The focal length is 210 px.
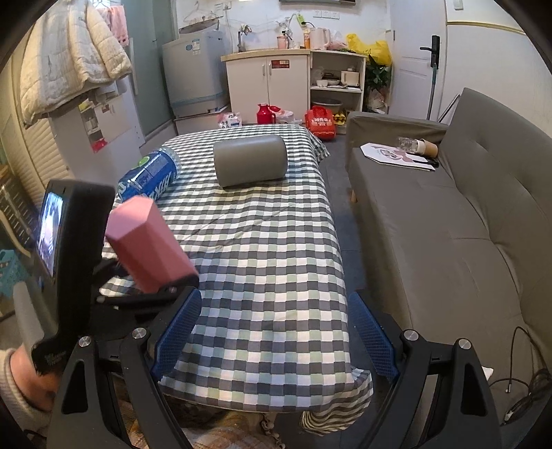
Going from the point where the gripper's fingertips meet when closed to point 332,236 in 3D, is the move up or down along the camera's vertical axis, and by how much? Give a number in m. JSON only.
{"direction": "up", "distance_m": 0.032}

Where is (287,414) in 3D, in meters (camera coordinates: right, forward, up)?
(0.010, 0.123, -0.146)

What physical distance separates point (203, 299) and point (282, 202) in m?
0.160

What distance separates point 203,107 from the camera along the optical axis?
1.597 metres

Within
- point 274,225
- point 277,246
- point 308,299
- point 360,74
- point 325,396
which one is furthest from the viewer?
point 360,74

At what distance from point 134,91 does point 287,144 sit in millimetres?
1583

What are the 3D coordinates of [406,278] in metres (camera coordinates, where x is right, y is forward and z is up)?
(0.302, 0.415, -0.107)

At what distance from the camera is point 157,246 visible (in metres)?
0.149

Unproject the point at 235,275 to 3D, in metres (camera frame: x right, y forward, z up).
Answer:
(-0.041, 0.207, -0.043)

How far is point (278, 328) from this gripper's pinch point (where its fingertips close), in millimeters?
59

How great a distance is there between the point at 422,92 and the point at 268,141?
1.522m

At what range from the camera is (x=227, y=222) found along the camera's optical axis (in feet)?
0.862

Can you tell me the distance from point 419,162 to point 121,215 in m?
1.034

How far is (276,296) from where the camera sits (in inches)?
7.44

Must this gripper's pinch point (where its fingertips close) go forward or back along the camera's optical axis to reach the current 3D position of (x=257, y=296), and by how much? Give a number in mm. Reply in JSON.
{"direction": "forward", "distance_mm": 61}

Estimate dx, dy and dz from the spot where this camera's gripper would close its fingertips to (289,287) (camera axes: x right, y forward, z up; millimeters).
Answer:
(11, 63, -14)

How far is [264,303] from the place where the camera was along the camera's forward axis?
0.185 m

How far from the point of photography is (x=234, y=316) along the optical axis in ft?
0.582

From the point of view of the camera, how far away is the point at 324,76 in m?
1.554

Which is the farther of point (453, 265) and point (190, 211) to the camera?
point (453, 265)

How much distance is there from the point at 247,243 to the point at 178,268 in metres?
0.084

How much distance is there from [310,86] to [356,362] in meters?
1.930

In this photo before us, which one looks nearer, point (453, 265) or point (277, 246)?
point (277, 246)

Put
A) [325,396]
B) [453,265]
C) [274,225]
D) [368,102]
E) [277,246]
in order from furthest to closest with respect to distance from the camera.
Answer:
[368,102] → [453,265] → [274,225] → [277,246] → [325,396]

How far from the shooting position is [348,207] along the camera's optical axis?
104.5cm

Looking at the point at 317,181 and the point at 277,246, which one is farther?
the point at 317,181

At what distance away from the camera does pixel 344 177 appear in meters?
1.244
